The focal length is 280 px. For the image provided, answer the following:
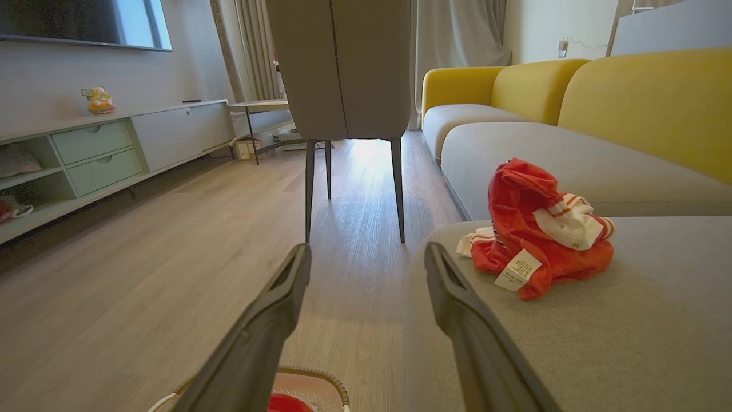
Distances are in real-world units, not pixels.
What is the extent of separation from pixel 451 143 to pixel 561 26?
1515 millimetres

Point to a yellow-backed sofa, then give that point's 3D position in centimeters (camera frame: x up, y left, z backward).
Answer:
[640,97], at (38.3, -97.5, -95.5)

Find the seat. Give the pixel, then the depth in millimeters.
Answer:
(629, 320), 261 millimeters

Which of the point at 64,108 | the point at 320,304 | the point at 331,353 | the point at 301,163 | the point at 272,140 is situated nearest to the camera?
the point at 331,353

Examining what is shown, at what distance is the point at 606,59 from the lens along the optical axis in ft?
3.926

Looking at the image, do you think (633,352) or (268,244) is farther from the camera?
(268,244)

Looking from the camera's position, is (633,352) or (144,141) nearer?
(633,352)

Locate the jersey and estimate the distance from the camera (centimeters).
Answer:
[529,229], 30.6 centimeters

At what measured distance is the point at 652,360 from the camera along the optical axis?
0.730ft

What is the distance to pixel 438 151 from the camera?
1.803 metres

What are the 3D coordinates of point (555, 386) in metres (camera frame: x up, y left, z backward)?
(-0.147, -0.155, -0.223)

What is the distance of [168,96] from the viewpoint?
218.7 cm

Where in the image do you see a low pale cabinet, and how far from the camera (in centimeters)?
(98, 149), 132.7 centimeters

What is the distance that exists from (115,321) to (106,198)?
1.397m

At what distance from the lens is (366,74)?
2.682 feet

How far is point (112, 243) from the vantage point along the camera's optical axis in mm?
1213

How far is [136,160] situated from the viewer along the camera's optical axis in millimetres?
1551

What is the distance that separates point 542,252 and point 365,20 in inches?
28.44

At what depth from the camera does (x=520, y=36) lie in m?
2.636

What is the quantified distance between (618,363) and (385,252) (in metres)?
0.826

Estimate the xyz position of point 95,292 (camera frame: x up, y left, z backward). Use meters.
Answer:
(-0.289, 0.901, -0.911)
